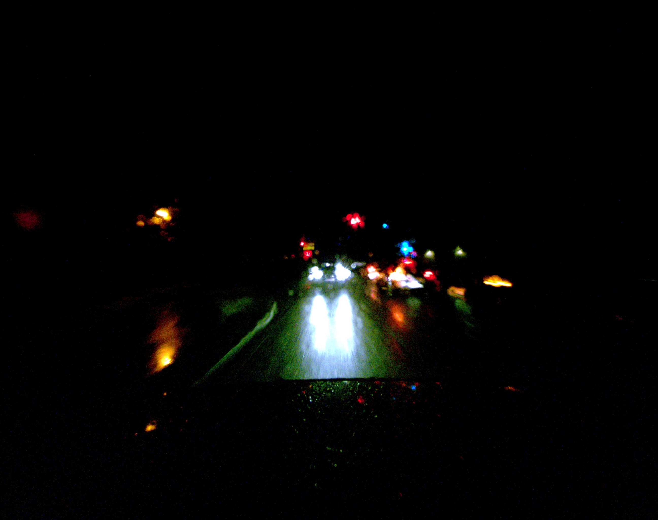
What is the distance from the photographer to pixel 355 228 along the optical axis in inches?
1050

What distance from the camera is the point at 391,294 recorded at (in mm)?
9588

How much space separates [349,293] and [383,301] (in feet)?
8.61

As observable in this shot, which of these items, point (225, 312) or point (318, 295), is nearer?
point (225, 312)

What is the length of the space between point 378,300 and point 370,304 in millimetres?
692

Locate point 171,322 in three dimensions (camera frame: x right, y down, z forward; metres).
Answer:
(-4.46, 1.69, 6.48)

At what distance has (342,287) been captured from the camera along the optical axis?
1429cm

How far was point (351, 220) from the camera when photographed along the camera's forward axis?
2650 cm

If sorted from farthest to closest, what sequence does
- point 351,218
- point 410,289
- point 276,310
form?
1. point 351,218
2. point 410,289
3. point 276,310

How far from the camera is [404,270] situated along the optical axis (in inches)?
363

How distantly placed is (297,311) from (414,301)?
454 centimetres

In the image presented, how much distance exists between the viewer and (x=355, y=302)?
929 centimetres

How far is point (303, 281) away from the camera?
19212mm

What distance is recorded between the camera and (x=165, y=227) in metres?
73.6

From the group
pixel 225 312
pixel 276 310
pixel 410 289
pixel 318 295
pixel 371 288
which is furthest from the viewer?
pixel 371 288

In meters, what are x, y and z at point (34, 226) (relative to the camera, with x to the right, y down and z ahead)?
(-24.49, -3.00, 19.13)

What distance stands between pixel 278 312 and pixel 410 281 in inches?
203

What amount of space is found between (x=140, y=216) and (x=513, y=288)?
294 feet

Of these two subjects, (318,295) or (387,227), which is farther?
(387,227)

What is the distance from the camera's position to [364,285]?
590 inches

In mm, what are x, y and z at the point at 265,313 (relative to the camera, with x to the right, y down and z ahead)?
(-1989, 1578, 7116)

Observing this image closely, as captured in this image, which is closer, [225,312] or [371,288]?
[225,312]

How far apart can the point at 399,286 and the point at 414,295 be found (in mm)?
658
